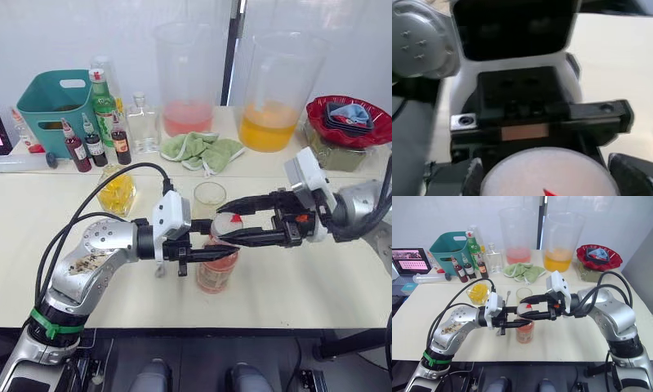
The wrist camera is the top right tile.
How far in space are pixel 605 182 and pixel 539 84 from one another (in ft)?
0.218

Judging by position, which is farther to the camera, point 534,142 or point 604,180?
point 534,142

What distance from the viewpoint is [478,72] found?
152mm

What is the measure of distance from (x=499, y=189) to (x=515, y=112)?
0.052 meters

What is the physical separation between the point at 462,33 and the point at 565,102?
0.047m

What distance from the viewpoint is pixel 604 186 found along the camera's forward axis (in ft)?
0.292

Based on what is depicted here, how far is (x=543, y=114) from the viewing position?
14.1 cm

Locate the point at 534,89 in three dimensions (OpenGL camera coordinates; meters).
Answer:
(0.005, 0.003, -0.148)

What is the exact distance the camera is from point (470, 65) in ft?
0.491

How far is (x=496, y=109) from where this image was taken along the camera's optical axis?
0.142m

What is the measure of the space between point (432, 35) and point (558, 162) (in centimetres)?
17.8

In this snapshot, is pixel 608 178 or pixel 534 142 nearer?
pixel 608 178

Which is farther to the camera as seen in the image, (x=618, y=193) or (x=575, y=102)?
(x=575, y=102)

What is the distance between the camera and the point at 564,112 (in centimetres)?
14.1

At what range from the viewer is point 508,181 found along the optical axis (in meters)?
0.094

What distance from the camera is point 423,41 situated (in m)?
0.254

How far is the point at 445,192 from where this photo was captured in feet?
0.246

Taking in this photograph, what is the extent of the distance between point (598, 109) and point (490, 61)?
0.046 metres

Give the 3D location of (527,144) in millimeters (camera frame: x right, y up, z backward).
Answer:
(2, -19, -145)

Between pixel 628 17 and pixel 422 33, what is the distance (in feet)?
1.662

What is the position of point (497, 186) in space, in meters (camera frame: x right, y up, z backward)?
(-0.007, -0.023, -0.092)
